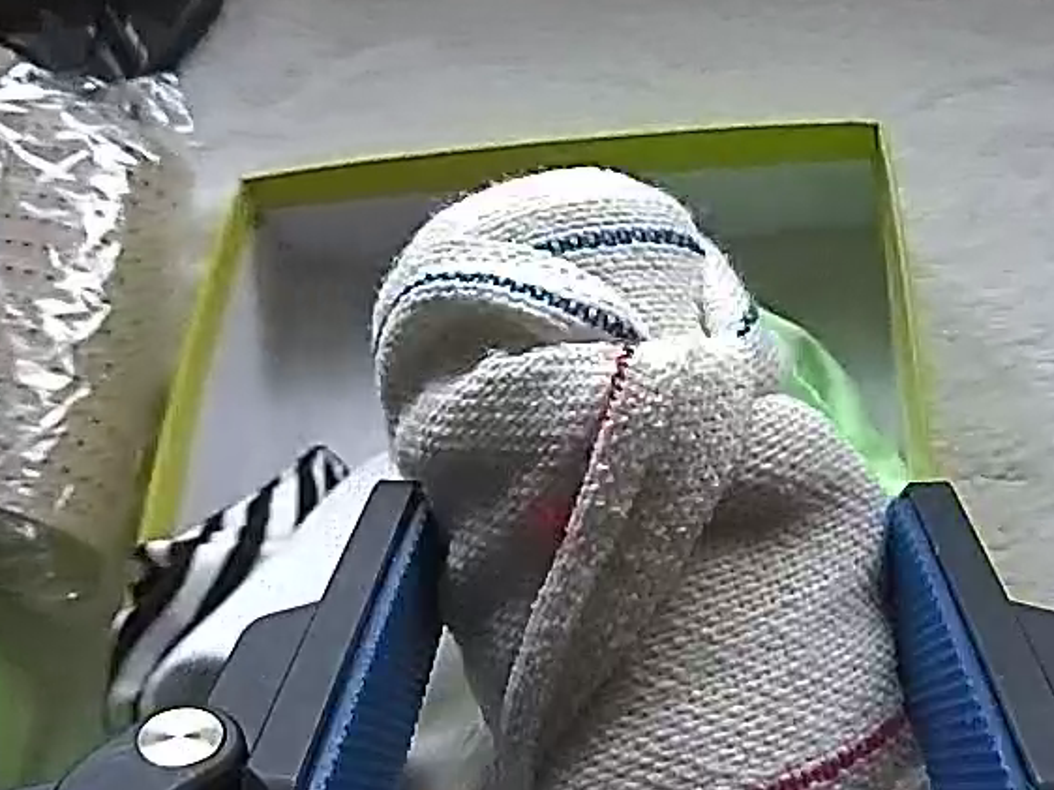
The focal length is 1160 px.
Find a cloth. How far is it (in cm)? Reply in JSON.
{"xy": [662, 593], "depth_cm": 10.2}
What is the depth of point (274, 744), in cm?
7.7
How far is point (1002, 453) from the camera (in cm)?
22.9
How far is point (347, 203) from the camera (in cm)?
26.4
